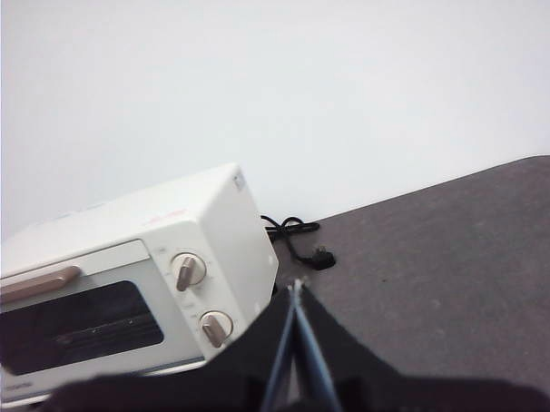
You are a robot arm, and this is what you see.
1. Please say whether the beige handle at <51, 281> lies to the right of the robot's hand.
no
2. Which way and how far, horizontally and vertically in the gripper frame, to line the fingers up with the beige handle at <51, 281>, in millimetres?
left by 246mm and down by 137mm
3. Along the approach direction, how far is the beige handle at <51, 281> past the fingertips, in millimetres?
245mm
